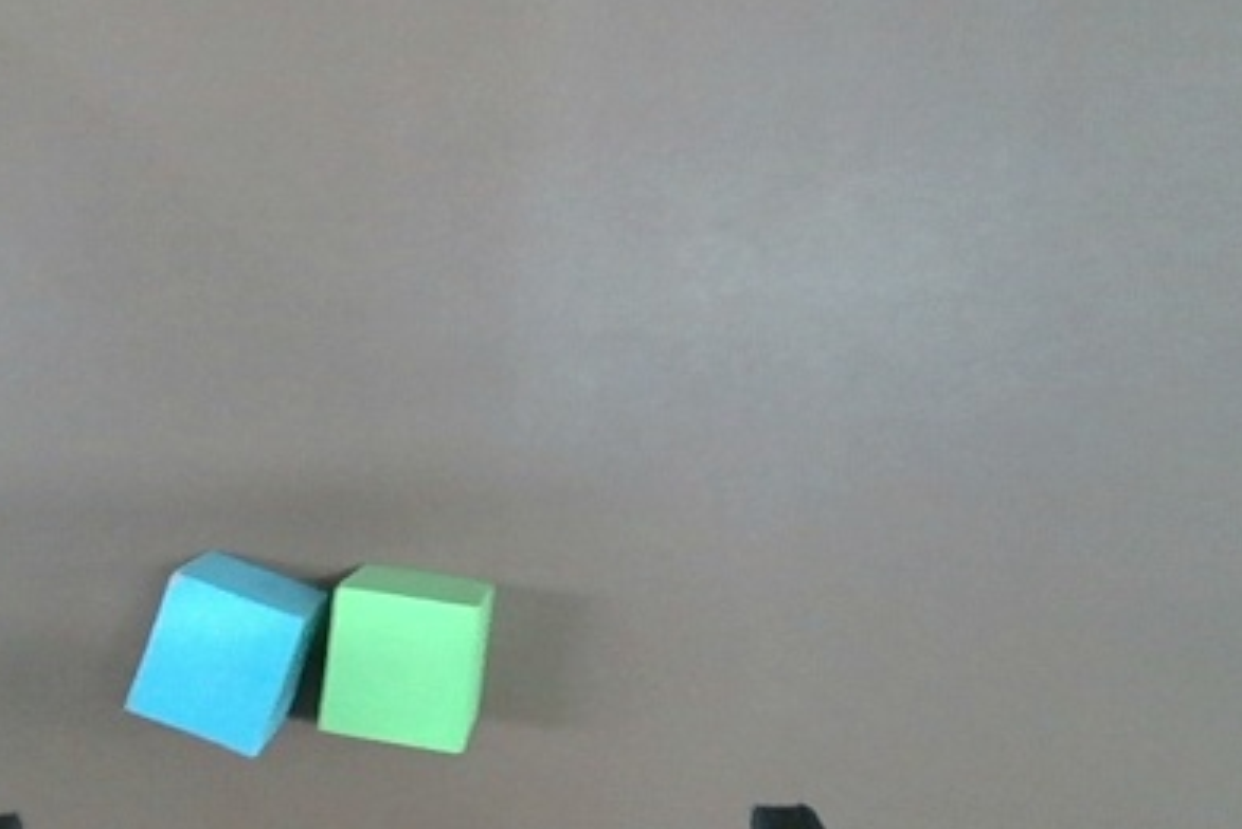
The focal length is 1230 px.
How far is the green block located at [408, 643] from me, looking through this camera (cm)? I'd estimate 49.6 centimetres.
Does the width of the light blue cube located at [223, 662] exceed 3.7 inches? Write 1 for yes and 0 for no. 0
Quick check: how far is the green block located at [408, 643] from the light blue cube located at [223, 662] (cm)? Estimated: 7.7 centimetres.
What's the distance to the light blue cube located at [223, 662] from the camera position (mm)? Approximately 502 millimetres.
